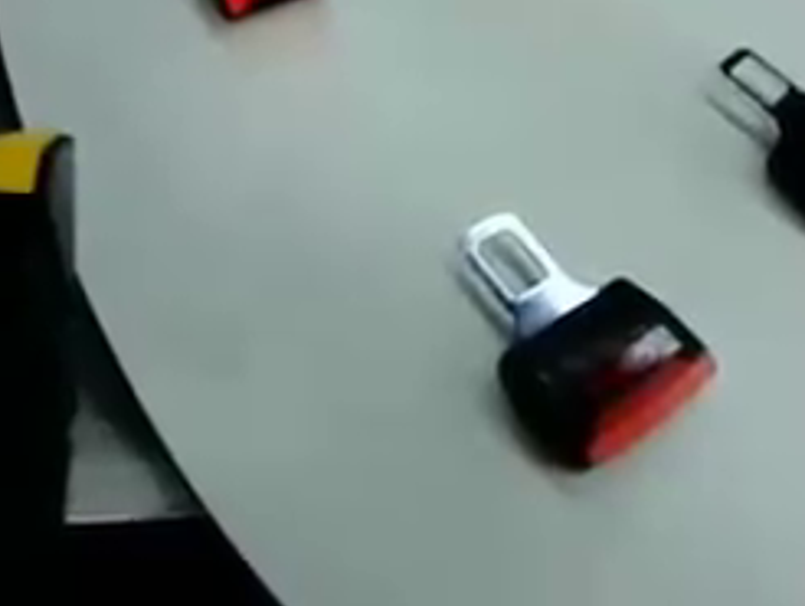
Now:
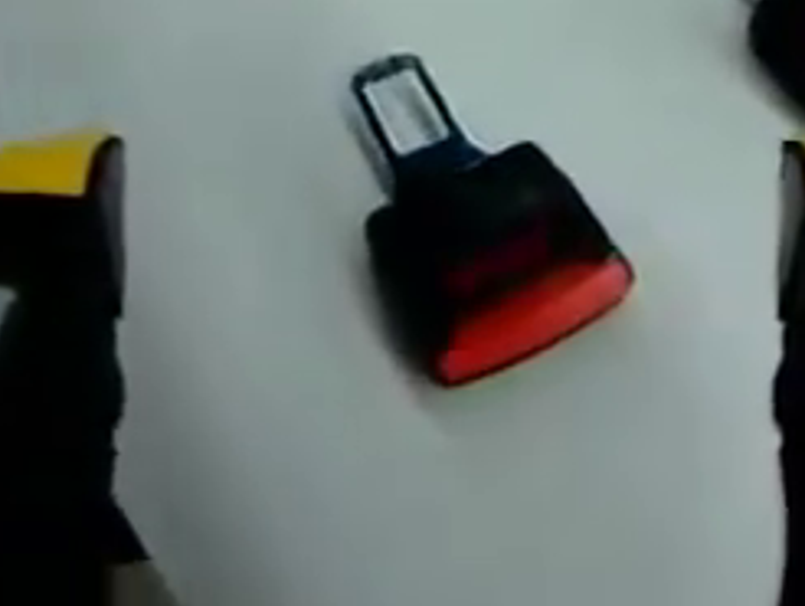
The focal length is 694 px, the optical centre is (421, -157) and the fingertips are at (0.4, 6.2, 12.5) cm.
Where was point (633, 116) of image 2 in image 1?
[688, 246]
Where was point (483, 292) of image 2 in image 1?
[609, 393]
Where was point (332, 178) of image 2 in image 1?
[450, 334]
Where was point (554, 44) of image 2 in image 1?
[616, 195]
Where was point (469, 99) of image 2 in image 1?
[562, 249]
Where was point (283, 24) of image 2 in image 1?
[377, 200]
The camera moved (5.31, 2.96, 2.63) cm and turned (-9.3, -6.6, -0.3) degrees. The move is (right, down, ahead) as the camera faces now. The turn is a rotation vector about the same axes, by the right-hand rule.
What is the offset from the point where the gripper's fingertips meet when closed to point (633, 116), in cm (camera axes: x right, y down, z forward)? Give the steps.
Same point in image 1: (688, 246)
Lens distortion: too large to triangulate
Depth by eye ≈ 17.5 cm
Right of the camera ≈ 5.8 cm
Down from the camera ≈ 7.5 cm
Offset = (right, down, depth) - fingertips = (5.8, 7.5, 17.5) - (0.4, 6.2, 12.5) = (5.4, 1.3, 5.0) cm
Between the fingers? no
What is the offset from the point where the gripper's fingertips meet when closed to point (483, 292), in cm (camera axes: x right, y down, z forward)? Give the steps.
Same point in image 1: (609, 393)
Lens distortion: too large to triangulate
Depth by eye ≈ 11.9 cm
Right of the camera ≈ 1.3 cm
Down from the camera ≈ 9.1 cm
Offset = (right, down, depth) - fingertips = (1.3, 9.1, 11.9) - (0.4, 6.2, 12.5) = (0.9, 2.9, -0.6) cm
Between the fingers? no
